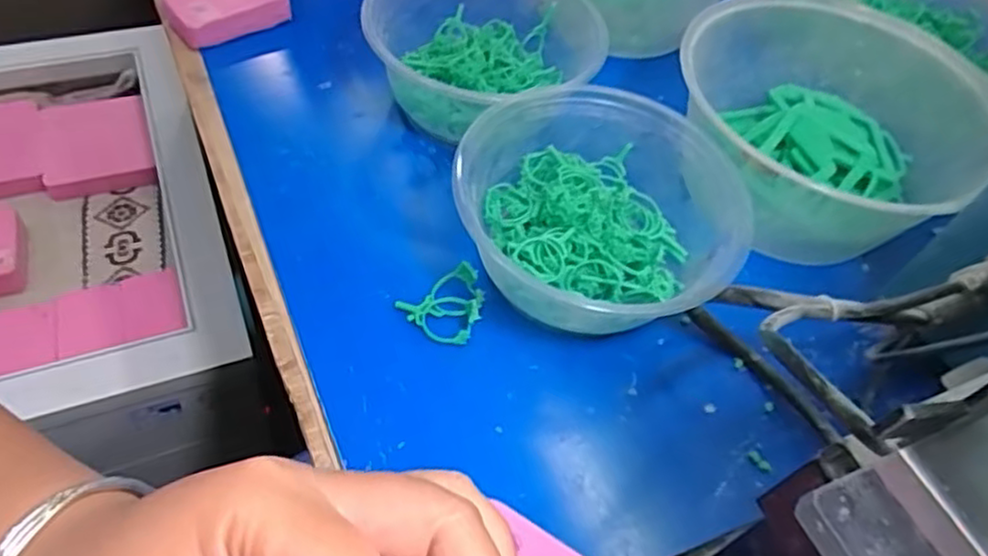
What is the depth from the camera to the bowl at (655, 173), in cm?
34.9
